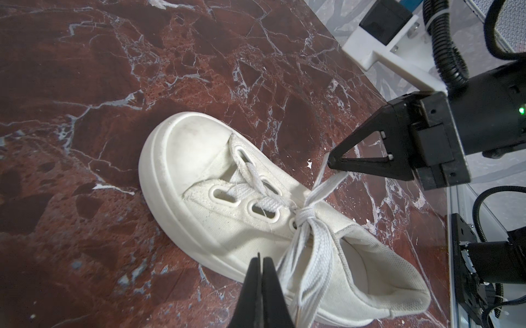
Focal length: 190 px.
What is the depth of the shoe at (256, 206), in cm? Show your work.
True size ≈ 23.5 cm
Edge pixels: (148, 136), (418, 312)
Apparent size = √((418 − 148)² + (312 − 136)²) = 322 px
Distance = focal length × true size ÷ apparent size = 190 × 23.5 ÷ 322 = 13.9 cm
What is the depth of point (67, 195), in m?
0.133
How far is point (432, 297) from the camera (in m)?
0.281
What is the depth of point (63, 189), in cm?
13.3
